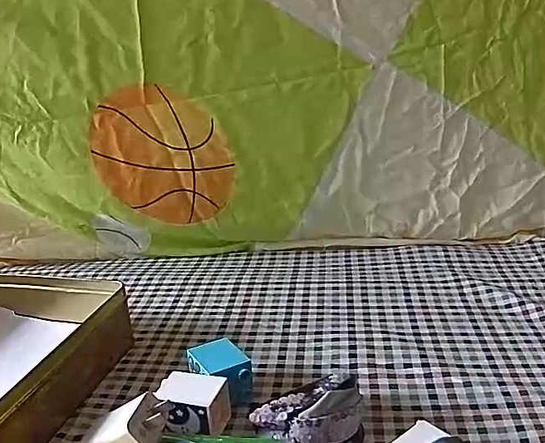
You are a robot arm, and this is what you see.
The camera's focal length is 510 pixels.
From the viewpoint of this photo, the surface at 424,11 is 0.50 m away.
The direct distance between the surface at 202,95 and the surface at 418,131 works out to 0.23 m.
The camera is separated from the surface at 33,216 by 0.57 m.
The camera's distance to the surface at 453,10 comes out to 0.50 m.
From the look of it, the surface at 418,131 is 0.53 m from the camera.
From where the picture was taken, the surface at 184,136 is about 0.53 m away.
